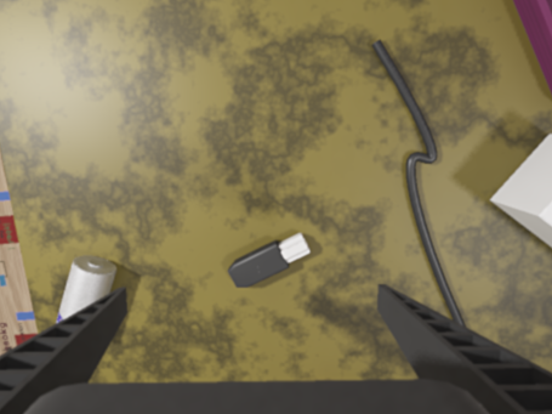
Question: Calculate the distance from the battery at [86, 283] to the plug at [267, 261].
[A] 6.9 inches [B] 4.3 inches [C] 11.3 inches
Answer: B

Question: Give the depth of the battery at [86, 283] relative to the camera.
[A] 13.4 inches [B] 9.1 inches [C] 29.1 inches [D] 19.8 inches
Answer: B

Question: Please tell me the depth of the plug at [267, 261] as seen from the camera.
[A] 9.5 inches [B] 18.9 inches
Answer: A

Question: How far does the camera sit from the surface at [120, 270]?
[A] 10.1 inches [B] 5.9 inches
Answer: A

